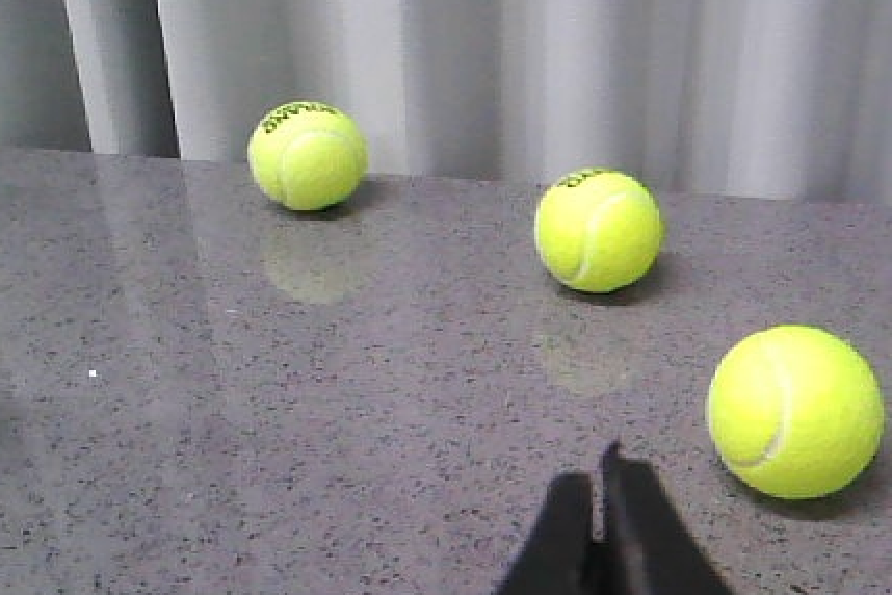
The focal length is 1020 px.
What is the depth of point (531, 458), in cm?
42.2
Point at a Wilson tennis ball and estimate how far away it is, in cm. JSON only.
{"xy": [308, 150], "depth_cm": 60.3}
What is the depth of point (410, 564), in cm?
36.5
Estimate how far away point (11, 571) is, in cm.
35.7
